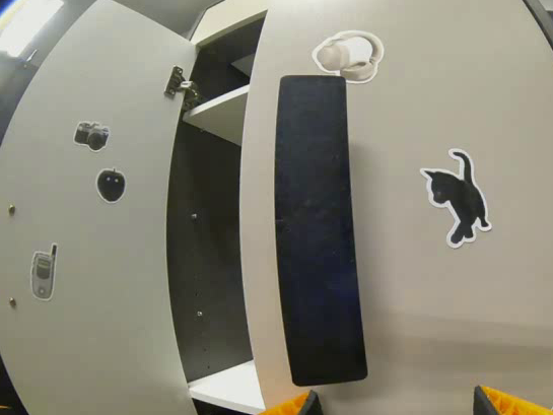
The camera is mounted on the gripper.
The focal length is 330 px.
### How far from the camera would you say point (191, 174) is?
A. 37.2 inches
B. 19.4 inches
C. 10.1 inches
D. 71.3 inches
B. 19.4 inches

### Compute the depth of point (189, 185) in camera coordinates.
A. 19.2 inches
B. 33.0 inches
A. 19.2 inches

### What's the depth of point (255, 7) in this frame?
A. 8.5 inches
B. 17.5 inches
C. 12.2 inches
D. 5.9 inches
B. 17.5 inches

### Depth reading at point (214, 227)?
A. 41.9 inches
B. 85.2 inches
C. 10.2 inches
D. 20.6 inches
D. 20.6 inches

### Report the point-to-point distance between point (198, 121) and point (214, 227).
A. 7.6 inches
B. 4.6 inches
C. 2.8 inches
A. 7.6 inches

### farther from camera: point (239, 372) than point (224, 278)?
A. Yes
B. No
B. No

